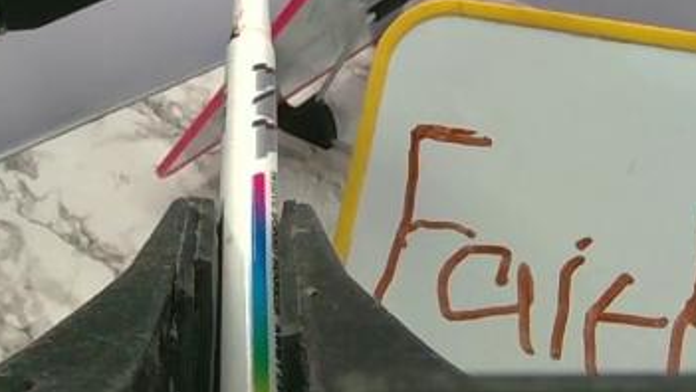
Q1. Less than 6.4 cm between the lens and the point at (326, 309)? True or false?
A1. false

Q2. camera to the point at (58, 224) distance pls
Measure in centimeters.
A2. 58.4 cm

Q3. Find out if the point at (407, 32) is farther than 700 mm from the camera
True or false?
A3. false

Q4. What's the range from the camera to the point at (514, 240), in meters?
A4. 0.281 m

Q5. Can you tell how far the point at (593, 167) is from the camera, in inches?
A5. 10.7 in

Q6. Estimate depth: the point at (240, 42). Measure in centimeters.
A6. 17.1 cm

